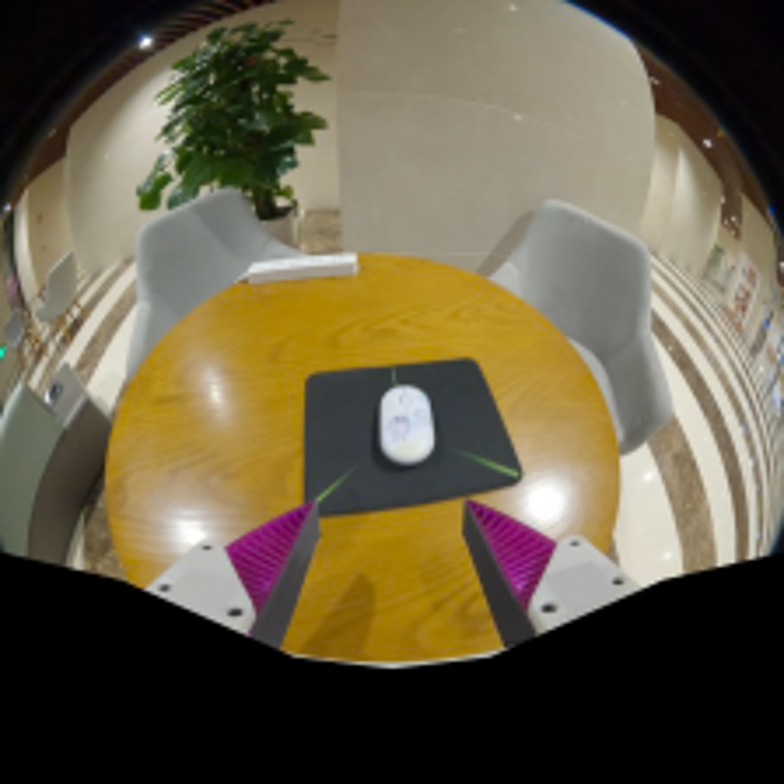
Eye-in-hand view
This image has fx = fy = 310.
Edge to edge, the white mouse spans 5.8 cm.
The range from the camera to the white mouse is 32.6 cm.
